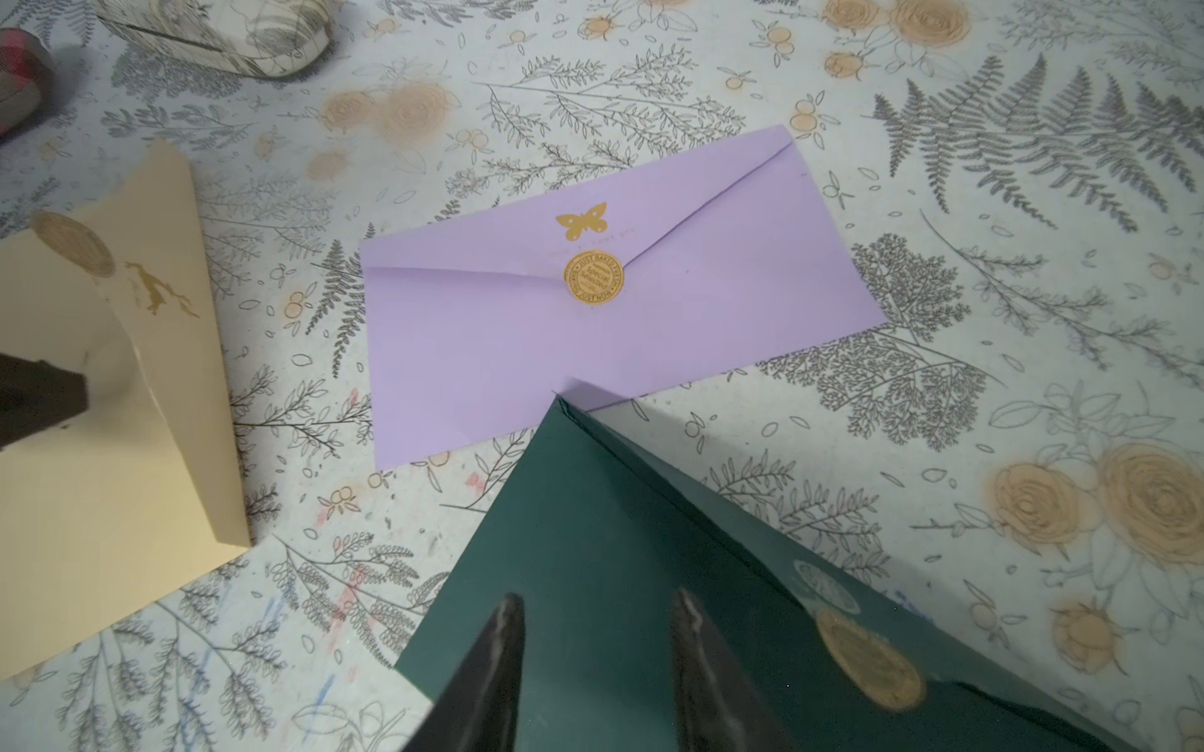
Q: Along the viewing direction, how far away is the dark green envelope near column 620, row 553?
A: 15.6 cm
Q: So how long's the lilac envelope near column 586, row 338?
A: 22.1 cm
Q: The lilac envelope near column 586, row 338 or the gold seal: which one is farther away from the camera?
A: the lilac envelope
